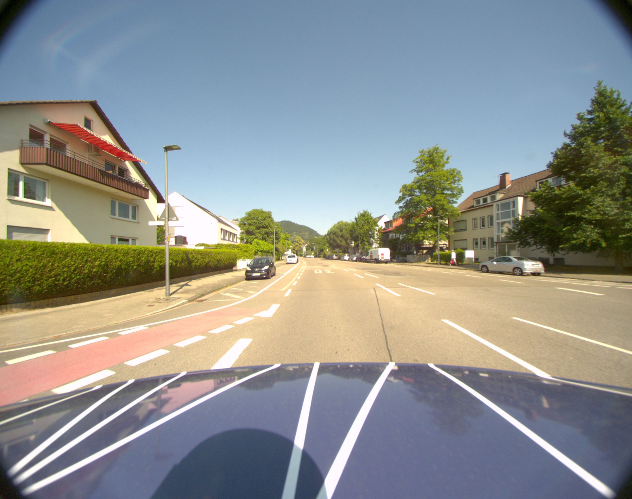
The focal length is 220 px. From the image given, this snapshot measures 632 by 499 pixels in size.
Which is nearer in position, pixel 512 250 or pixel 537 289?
pixel 537 289

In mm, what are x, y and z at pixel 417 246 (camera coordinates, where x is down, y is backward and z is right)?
(-1071, -42212, 19135)

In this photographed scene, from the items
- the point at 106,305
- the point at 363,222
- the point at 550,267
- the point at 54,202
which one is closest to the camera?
the point at 106,305

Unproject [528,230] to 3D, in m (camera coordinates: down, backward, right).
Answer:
(-1.86, -19.21, 18.32)

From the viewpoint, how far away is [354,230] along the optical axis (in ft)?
172

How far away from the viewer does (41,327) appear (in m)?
5.45

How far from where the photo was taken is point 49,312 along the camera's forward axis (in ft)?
21.4

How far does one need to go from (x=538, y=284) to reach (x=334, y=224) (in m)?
63.3

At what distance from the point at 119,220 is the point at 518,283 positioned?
87.7ft

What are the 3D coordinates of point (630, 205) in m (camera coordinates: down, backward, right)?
(-3.03, -14.35, 20.24)

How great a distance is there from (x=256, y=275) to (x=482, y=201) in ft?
104

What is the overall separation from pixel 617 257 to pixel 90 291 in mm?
29687

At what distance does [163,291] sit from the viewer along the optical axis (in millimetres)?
10386

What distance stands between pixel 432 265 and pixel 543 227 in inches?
519

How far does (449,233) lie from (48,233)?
38.9m

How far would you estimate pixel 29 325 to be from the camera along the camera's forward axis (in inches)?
219

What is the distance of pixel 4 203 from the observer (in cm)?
1060

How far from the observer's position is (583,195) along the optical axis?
14.0 meters

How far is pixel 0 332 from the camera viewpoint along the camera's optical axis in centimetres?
507

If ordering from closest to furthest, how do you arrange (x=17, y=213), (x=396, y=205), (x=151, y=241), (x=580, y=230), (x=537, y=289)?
(x=537, y=289) < (x=17, y=213) < (x=580, y=230) < (x=151, y=241) < (x=396, y=205)

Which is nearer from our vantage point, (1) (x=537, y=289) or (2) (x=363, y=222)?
(1) (x=537, y=289)

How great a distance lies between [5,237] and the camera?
10.6 meters

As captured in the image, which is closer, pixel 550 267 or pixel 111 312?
pixel 111 312
